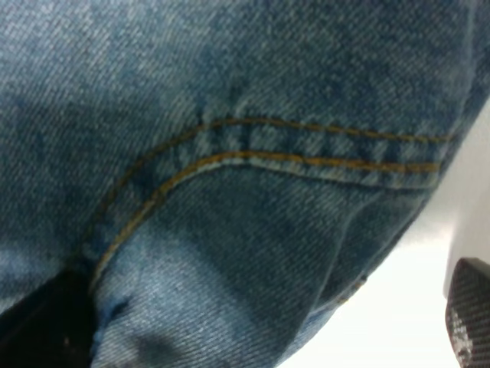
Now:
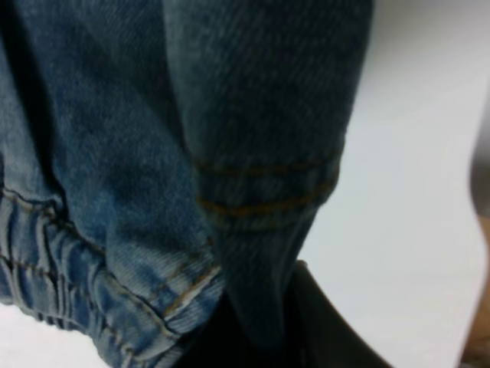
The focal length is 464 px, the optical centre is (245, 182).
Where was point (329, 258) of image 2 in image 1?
out of view
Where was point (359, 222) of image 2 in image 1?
out of view
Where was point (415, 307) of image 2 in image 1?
out of view
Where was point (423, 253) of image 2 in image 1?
out of view
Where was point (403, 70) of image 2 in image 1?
out of view
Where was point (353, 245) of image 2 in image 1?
out of view
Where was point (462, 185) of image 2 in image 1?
out of view
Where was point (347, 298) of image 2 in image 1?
out of view
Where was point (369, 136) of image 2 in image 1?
out of view
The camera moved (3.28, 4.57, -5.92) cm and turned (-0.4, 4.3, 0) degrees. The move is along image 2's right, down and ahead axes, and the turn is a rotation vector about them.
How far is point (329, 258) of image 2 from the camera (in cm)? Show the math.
In image 1: out of view, so can't triangulate
Estimated depth ~ 21.6 cm
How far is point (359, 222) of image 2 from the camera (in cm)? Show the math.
In image 1: out of view, so can't triangulate
Estimated depth ~ 20.9 cm
